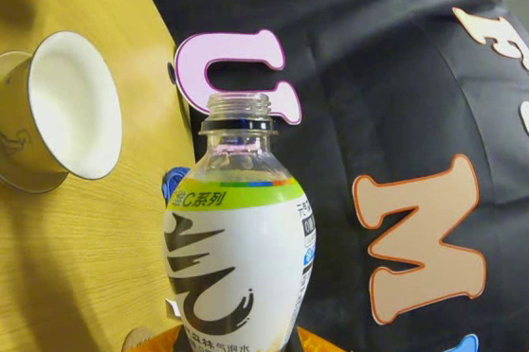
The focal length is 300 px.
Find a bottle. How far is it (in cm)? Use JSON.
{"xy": [237, 215], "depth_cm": 9.8}
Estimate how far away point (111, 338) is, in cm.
24.6
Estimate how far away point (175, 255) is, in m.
0.104
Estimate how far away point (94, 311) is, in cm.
23.1
